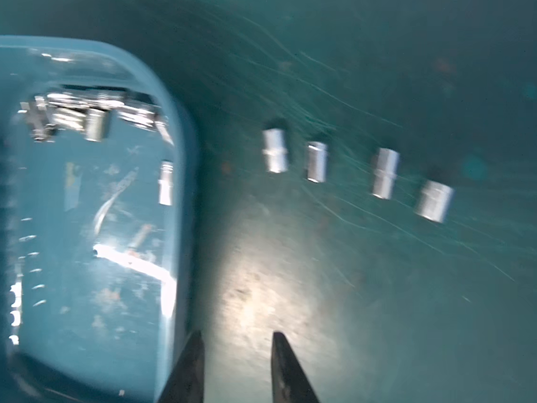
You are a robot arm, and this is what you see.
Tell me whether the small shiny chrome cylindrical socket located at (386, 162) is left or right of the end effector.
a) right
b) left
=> a)
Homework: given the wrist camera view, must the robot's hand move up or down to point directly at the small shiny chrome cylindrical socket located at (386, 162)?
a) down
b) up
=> b)
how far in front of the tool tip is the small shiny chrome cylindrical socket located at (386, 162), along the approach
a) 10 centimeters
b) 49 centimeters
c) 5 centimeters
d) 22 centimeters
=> a)
